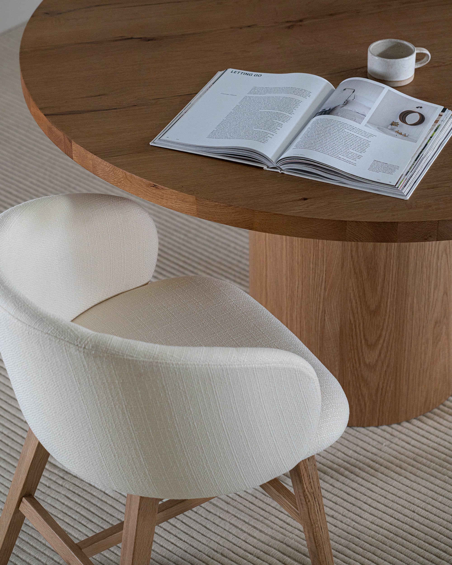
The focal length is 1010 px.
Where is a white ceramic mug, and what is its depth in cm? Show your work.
Pixel: (394, 61)
Opposite edges: (367, 63), (429, 59)
Size in the image = sqrt((429 - 367)^2 + (63 - 59)^2) = 62 px
True size ≈ 11.3 cm
Distance from the camera = focal length * true size / size in the image = 1010 * 11.3 / 62 = 184.1 cm
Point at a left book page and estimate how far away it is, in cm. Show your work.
Pixel: (246, 114)
Opposite edges: (151, 143), (332, 91)
Size in the image = sqrt((332 - 151)^2 + (143 - 91)^2) = 188 px
True size ≈ 32.2 cm
Distance from the camera = focal length * true size / size in the image = 1010 * 32.2 / 188 = 173.0 cm
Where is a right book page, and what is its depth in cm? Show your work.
Pixel: (365, 131)
Opposite edges: (281, 156), (436, 118)
Size in the image = sqrt((436 - 281)^2 + (156 - 118)^2) = 160 px
True size ≈ 26.3 cm
Distance from the camera = focal length * true size / size in the image = 1010 * 26.3 / 160 = 166.0 cm
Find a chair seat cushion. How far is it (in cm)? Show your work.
Pixel: (212, 328)
Opposite edges: (117, 294), (346, 398)
Size in the image = sqrt((346 - 117)^2 + (398 - 294)^2) = 252 px
True size ≈ 41.7 cm
Distance from the camera = focal length * true size / size in the image = 1010 * 41.7 / 252 = 167.1 cm
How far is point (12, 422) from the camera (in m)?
2.194
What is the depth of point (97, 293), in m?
1.718
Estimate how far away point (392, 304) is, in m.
1.940
